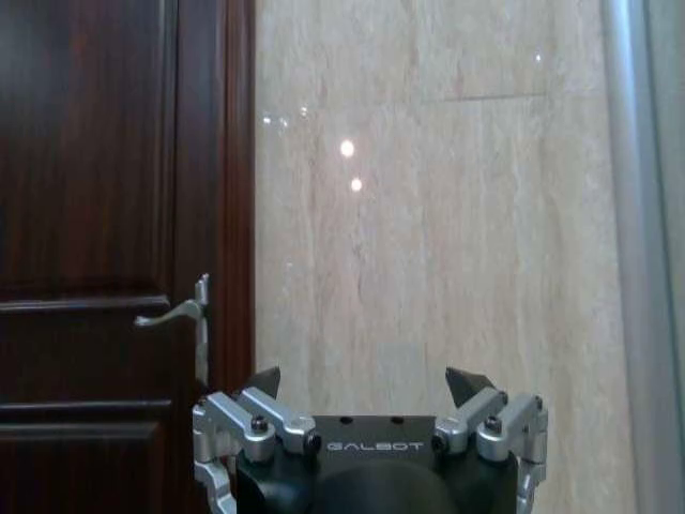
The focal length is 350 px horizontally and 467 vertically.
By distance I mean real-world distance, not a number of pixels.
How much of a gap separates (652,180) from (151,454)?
820mm

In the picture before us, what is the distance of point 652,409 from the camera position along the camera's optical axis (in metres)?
0.417

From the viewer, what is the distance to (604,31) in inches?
18.85

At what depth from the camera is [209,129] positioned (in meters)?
0.634

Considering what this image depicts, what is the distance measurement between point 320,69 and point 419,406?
0.395 m

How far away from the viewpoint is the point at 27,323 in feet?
2.161

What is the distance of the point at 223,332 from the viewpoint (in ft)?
1.608

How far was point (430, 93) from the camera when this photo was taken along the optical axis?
502 mm

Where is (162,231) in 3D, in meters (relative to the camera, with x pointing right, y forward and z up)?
(-0.335, 0.633, 0.043)

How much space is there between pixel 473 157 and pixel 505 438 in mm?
413

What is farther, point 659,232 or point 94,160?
point 94,160

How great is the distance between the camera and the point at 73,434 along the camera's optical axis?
2.089 ft

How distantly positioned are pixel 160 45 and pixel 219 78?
9.05 inches

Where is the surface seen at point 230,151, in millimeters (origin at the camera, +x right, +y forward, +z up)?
(-169, 512, 123)

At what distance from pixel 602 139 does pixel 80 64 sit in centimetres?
89.9

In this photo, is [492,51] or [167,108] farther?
[167,108]

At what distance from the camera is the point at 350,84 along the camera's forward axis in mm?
517

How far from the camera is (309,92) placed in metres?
0.524

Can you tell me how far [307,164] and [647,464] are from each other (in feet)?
1.706

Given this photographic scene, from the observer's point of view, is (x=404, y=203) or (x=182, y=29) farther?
(x=182, y=29)

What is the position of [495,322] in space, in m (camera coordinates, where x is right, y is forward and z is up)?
(0.203, 0.472, -0.061)
